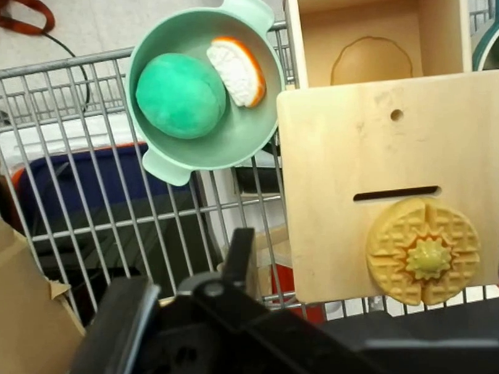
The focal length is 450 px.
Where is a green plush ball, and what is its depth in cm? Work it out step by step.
Position in the image: (181, 95)
Endpoints: (139, 75), (222, 117)
Apparent size = √((222 - 139)² + (117 - 75)²) = 93 px
Physical size ≈ 6.6 cm
Distance from the camera = focal length × physical size / apparent size = 450 × 6.6 / 93 = 31.9 cm
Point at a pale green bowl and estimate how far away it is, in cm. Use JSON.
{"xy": [248, 131], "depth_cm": 37.0}
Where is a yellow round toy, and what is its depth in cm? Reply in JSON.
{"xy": [427, 252], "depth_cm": 28.9}
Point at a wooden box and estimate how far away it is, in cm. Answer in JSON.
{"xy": [331, 153], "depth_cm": 29.3}
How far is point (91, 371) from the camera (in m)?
0.09
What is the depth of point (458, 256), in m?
0.29
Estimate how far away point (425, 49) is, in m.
0.35
